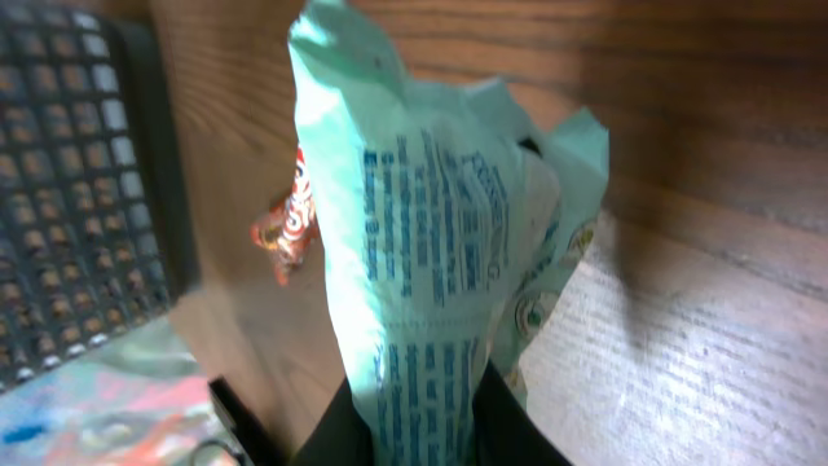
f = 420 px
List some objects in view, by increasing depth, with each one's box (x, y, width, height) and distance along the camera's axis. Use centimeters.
1. red candy wrapper: [251, 149, 69, 137]; 24.5 cm
2. black plastic basket: [0, 3, 197, 388]; 42.6 cm

